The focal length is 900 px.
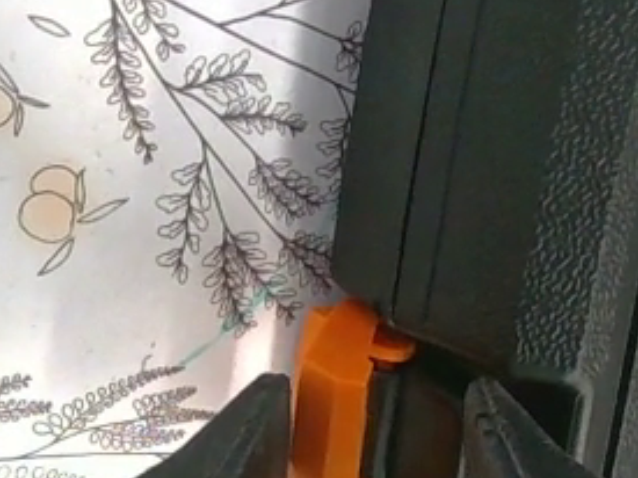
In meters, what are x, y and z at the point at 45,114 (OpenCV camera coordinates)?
(-0.045, -0.020, 0.154)

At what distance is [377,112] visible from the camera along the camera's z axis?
6.82 inches

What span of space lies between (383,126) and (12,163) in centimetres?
6.6

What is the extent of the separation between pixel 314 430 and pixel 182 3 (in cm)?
7.8

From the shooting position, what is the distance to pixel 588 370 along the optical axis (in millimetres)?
145

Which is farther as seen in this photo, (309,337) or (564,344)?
(309,337)

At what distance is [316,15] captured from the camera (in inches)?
6.86

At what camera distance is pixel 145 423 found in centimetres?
17.7

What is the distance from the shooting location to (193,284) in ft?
0.574

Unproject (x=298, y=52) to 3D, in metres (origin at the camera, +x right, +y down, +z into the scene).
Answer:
(-0.004, -0.035, 0.174)

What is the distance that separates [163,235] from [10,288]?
28 millimetres

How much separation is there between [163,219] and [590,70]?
0.080 meters

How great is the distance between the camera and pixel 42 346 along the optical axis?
163 millimetres

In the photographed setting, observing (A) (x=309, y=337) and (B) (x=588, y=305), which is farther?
(A) (x=309, y=337)

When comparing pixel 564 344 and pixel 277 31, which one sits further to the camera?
pixel 277 31

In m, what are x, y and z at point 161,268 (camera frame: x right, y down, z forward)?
(-0.029, 0.006, 0.171)

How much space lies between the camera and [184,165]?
0.168m

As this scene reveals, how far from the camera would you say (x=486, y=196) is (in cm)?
15.2

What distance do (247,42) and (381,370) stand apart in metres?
0.065

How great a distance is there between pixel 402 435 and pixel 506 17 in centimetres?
7.7

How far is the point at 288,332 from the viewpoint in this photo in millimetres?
188
